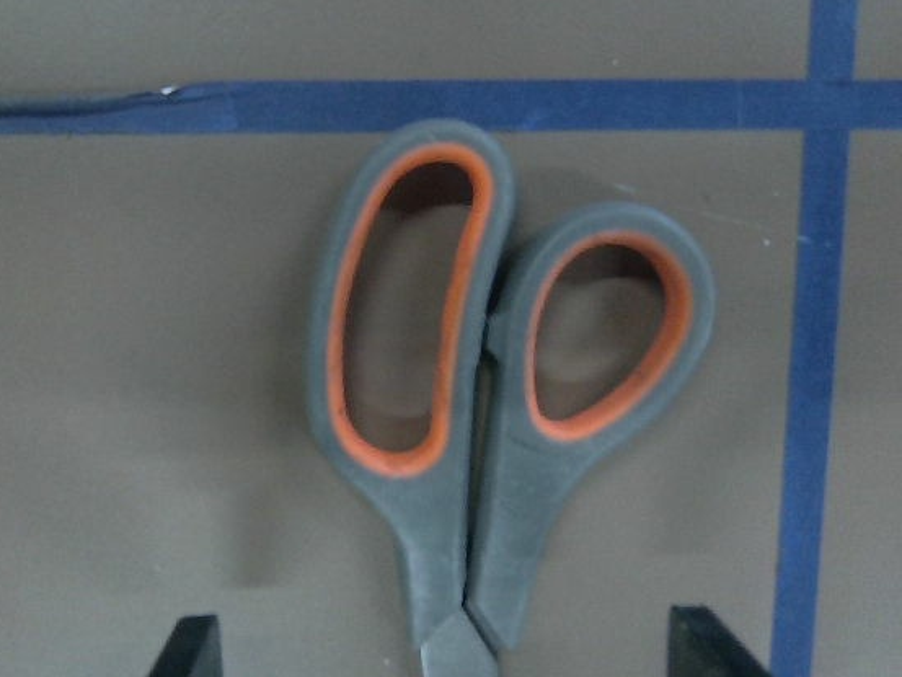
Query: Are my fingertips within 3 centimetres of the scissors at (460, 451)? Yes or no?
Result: no
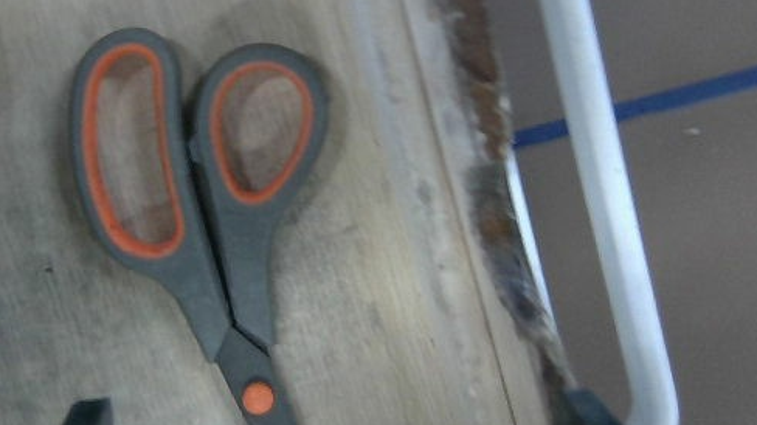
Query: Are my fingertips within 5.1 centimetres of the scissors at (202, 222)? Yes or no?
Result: no
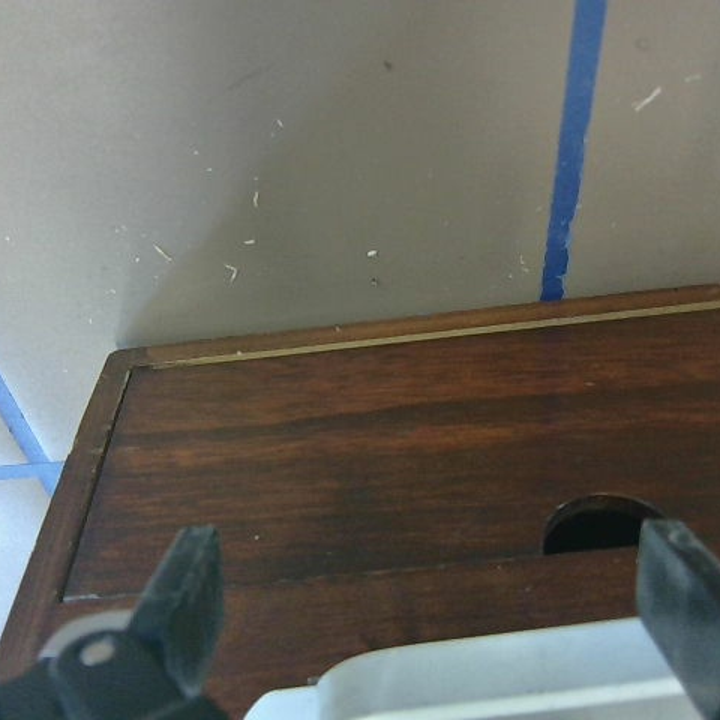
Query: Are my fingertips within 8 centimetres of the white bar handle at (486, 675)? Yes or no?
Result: yes
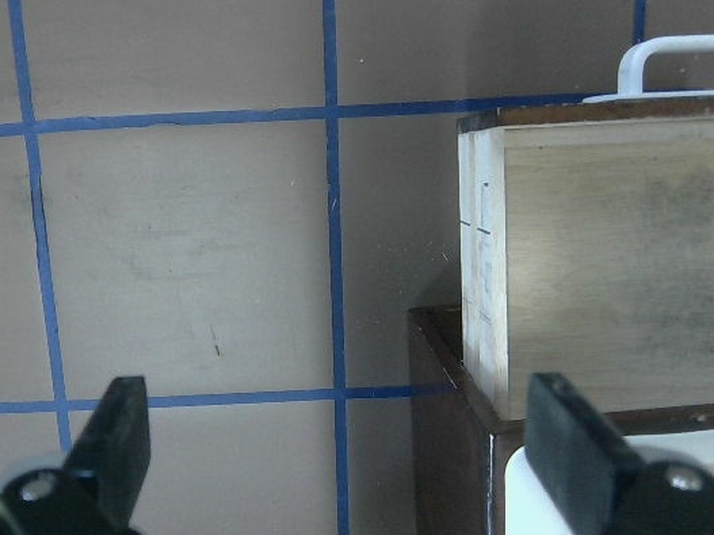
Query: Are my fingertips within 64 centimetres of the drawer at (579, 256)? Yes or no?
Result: yes
